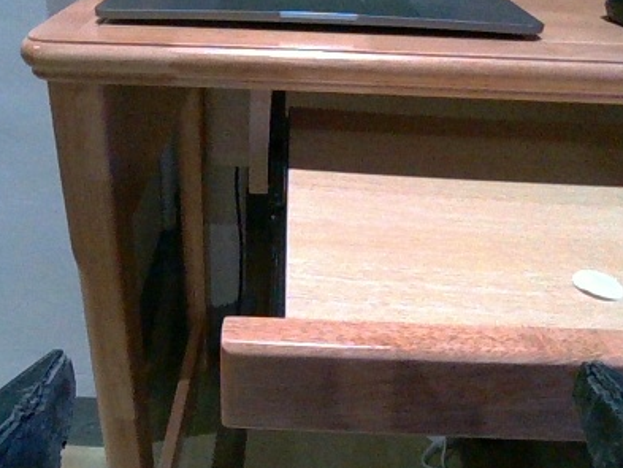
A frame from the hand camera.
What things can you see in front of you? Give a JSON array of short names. ["wooden desk", "open drawer", "laptop", "white oval object", "black cable", "white cable", "wall", "gripper fingers"]
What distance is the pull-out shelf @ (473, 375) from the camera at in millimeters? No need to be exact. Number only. 250
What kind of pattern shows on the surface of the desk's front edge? Wood grain
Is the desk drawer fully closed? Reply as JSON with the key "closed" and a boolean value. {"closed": false}
